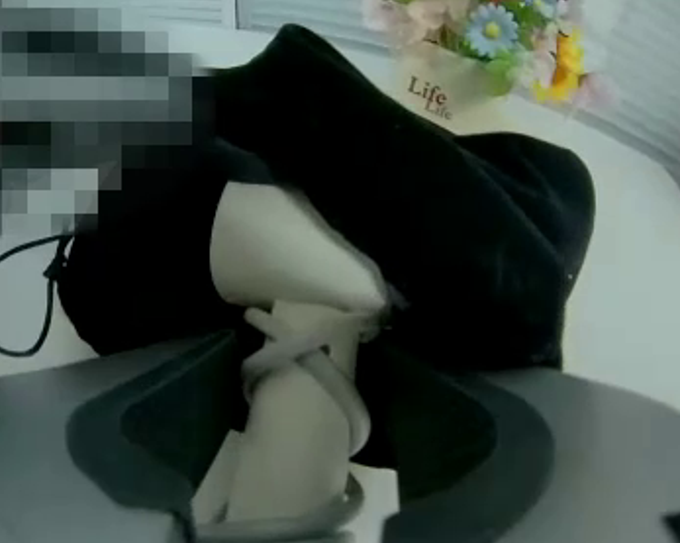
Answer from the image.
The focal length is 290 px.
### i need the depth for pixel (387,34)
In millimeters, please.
Pixel (387,34) is at a depth of 220mm.

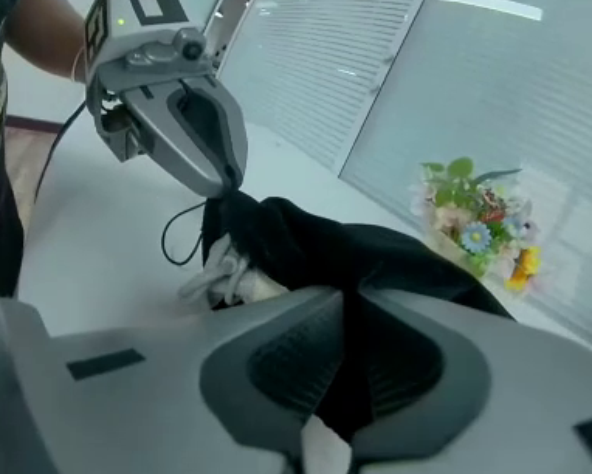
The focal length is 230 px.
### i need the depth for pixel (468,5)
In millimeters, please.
Pixel (468,5) is at a depth of 284mm.

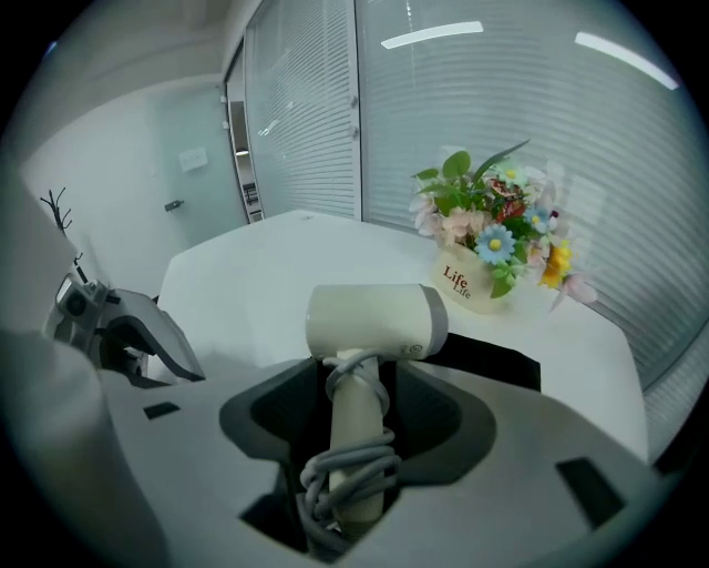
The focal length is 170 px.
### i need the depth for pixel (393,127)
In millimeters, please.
Pixel (393,127) is at a depth of 338mm.

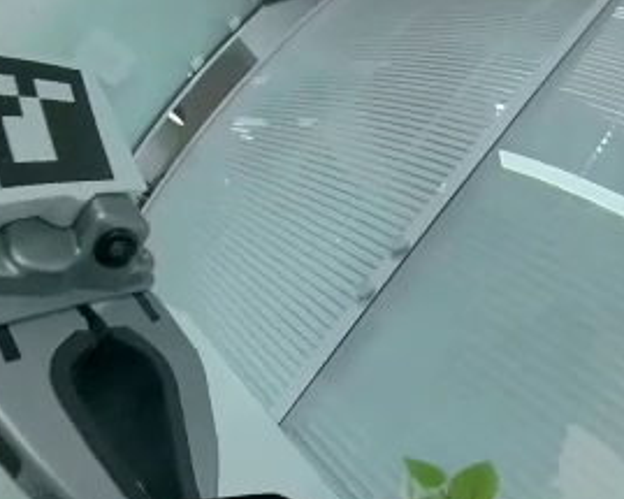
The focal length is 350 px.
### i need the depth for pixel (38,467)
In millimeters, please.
Pixel (38,467) is at a depth of 74mm.

